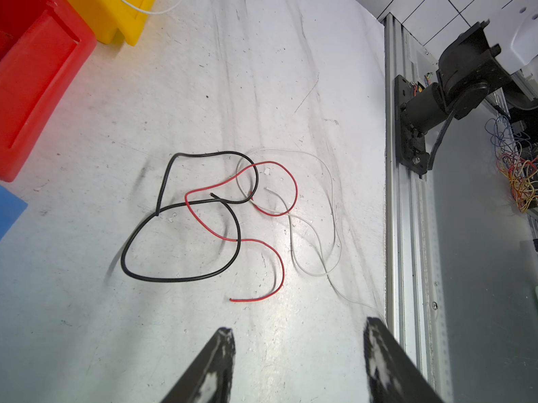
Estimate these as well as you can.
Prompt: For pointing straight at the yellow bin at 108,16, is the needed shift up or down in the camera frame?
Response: Up

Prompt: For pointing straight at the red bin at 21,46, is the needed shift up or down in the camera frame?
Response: Up

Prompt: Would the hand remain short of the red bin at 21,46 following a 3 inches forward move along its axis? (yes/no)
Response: Yes

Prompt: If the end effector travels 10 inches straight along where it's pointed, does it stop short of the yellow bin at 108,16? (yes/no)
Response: No

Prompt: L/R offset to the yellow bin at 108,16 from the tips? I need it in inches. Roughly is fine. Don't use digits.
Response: Left: five inches

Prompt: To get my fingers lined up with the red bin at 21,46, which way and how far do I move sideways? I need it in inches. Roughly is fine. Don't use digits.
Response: Left: six inches

